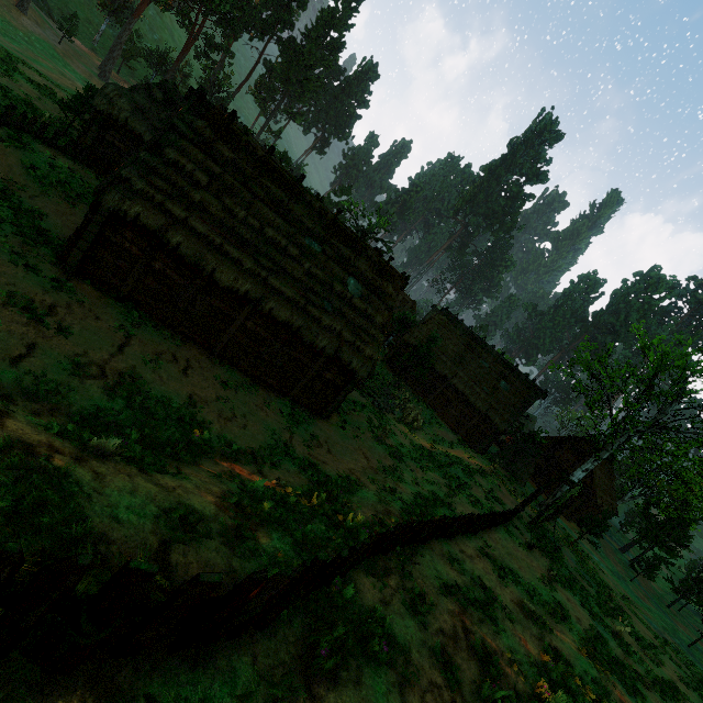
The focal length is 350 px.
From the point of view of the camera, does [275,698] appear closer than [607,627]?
Yes

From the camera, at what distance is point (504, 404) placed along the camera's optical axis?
30766mm

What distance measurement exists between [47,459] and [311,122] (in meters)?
79.0

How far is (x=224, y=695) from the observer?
3930 millimetres

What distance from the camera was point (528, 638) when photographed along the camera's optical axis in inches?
410

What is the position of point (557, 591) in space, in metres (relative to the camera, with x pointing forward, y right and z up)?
(14.74, 8.64, -10.07)

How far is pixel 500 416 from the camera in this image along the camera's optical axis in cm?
2991

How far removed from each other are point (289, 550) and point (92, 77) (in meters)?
55.0

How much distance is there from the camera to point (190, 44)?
5069 cm

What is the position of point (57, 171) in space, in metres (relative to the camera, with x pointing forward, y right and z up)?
(16.30, -13.62, 8.33)

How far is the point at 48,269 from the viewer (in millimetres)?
11859

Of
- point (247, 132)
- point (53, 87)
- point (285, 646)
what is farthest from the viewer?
point (53, 87)

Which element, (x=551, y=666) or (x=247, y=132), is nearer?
(x=551, y=666)

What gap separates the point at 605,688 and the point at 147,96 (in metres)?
32.6

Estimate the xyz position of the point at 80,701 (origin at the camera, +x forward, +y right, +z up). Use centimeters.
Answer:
(299, -230, -298)

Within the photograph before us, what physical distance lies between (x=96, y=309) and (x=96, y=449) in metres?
8.39

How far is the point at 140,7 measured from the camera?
3925cm

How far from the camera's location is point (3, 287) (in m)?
9.89

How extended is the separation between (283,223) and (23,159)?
37.6 feet

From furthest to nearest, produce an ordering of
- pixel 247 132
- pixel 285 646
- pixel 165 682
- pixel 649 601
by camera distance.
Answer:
1. pixel 649 601
2. pixel 247 132
3. pixel 285 646
4. pixel 165 682

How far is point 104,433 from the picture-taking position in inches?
330

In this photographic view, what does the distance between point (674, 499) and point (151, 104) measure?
198 feet

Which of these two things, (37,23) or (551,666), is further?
(37,23)
